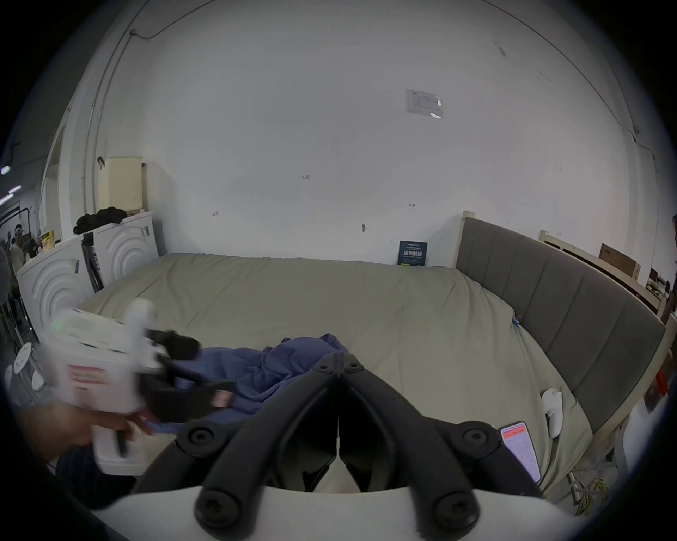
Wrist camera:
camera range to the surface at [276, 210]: 113.7 cm
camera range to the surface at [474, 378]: 36.5 cm
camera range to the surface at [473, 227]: 89.2 cm
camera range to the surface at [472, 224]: 90.1 cm
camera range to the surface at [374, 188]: 105.6 cm
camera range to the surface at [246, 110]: 89.8 cm
